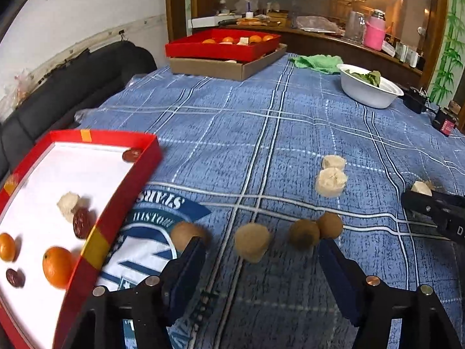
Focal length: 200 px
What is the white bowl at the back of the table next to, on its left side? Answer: The white bowl is next to a green cloth.
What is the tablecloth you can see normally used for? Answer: It is used to cover and protect a table.
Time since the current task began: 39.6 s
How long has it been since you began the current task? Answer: 39.6 s
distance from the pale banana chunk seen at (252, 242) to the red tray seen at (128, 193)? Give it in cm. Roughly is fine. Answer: 11
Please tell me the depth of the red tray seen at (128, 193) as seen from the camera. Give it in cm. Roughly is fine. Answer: 15
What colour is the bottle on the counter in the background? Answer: Pink
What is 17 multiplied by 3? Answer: 51
